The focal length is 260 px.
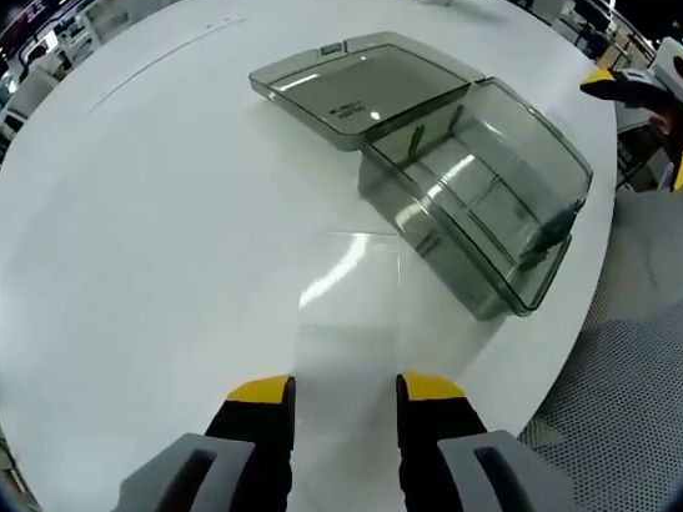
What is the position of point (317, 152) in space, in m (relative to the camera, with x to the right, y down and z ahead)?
(-0.016, -0.070, 0.169)

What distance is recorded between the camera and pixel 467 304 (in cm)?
13.8

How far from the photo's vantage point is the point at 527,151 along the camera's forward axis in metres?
0.17

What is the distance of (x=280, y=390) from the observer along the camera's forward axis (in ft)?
0.30

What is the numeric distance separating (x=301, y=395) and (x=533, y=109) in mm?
264

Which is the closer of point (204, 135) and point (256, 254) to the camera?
point (256, 254)

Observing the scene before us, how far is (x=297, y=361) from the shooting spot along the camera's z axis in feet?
0.41

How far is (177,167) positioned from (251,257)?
0.329 feet

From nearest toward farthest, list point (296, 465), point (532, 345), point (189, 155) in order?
1. point (296, 465)
2. point (532, 345)
3. point (189, 155)

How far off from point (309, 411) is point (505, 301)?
0.11m

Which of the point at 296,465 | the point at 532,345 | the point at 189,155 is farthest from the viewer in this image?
the point at 189,155

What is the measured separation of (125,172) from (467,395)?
0.30 m

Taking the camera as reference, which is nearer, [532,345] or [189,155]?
[532,345]

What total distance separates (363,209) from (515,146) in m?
0.16

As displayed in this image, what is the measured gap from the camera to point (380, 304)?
0.14m

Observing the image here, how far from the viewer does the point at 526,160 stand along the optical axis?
0.18 meters

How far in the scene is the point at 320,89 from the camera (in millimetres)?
158

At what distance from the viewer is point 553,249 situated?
0.380ft

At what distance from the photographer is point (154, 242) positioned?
0.14 meters

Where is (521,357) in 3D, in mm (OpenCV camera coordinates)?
(114, 64, 129)

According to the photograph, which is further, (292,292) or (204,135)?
(204,135)

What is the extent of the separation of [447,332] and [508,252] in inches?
2.81

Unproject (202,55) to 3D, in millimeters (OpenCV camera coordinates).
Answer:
(-175, -254, 225)
